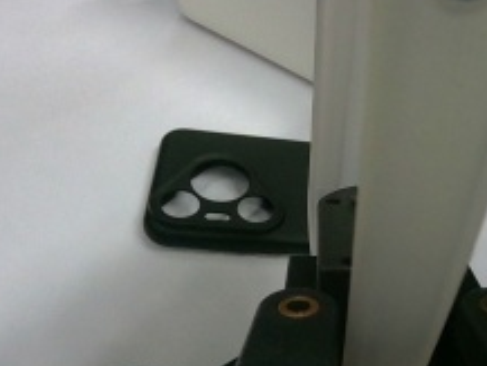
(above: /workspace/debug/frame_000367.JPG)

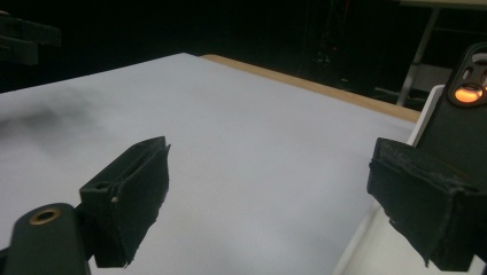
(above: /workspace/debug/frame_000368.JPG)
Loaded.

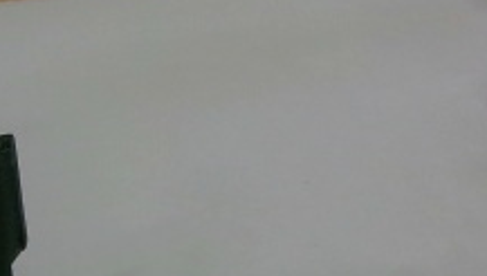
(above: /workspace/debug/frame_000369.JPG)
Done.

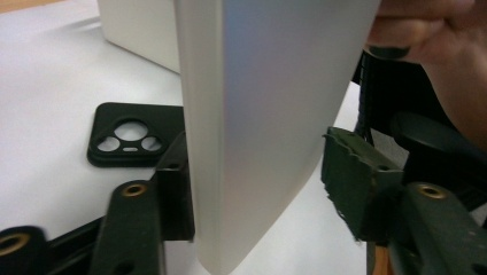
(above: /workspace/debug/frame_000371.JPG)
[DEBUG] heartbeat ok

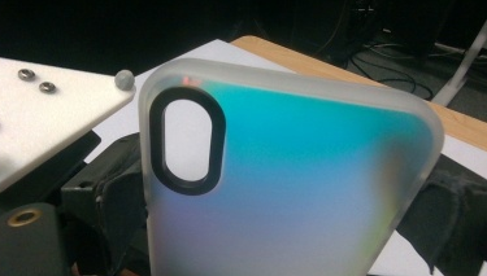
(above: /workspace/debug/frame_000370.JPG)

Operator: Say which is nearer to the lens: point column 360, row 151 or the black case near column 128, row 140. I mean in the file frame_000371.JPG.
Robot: Point column 360, row 151
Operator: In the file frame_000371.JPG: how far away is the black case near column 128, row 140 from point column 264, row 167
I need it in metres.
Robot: 0.181 meters
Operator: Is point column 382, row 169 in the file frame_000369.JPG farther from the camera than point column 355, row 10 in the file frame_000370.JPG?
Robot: No
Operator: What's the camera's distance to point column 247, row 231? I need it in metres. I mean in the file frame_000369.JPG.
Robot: 0.199 meters
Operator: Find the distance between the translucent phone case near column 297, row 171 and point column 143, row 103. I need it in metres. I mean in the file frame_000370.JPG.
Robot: 0.040 meters
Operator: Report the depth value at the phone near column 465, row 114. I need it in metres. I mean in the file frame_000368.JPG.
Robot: 0.215 meters
